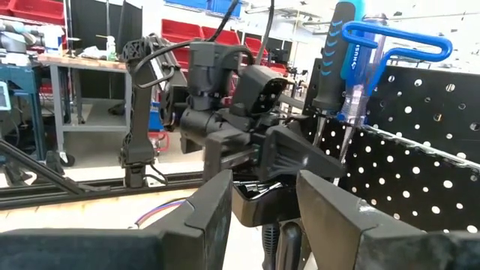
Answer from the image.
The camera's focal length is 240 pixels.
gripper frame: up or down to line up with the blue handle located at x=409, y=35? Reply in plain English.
In the gripper's own frame, the vertical direction toward the blue handle located at x=409, y=35 is up.
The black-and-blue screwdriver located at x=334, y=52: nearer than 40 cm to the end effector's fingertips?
yes
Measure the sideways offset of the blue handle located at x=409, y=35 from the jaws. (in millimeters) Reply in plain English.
The horizontal offset in the image from the tool tip to the blue handle located at x=409, y=35 is 145 mm to the right.
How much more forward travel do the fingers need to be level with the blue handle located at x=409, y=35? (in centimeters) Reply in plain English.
Moving straight along its axis, the tool tip reaches the level of the blue handle located at x=409, y=35 after 14.4 cm.
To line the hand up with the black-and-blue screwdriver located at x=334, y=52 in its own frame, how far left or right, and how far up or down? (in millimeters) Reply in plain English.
The in-plane displacement from the gripper axis to the black-and-blue screwdriver located at x=334, y=52 amounts to 92 mm to the right and 49 mm up.
